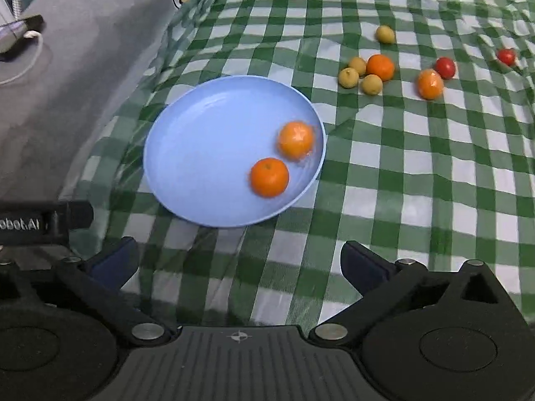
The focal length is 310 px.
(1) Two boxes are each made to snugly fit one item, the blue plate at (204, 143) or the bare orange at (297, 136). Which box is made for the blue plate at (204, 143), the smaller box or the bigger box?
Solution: the bigger box
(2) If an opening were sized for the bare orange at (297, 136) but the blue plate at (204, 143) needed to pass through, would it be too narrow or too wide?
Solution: too narrow
